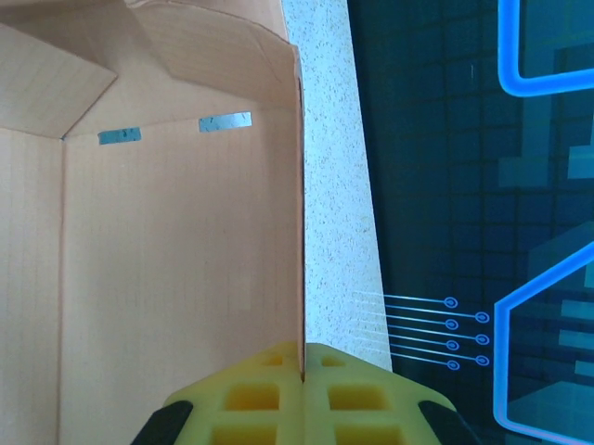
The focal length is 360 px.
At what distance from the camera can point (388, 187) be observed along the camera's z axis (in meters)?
0.473

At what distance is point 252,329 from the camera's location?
12.8 centimetres

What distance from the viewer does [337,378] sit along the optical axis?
7.1 centimetres

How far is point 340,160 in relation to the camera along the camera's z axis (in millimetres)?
378

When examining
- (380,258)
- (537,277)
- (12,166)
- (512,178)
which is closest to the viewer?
(12,166)

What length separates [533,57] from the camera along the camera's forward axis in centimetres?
34.9

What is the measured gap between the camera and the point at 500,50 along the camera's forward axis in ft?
1.174

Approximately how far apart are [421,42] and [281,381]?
41.4 cm

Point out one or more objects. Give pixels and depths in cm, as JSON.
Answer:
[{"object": "paper box", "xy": [167, 231], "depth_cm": 13.5}]

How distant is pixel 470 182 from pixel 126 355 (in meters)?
0.401

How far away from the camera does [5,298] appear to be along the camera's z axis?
0.406 ft

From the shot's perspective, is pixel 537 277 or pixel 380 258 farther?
pixel 380 258

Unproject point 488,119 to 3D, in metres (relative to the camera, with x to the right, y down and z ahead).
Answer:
(0.204, -0.115, 0.387)

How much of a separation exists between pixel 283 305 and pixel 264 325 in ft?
0.033

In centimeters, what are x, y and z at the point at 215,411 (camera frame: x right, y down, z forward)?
(-1.4, 3.1, 6.1)

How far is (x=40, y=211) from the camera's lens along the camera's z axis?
0.133 meters

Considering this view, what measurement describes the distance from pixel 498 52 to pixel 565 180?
0.492ft

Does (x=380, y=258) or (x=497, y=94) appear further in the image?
(x=380, y=258)
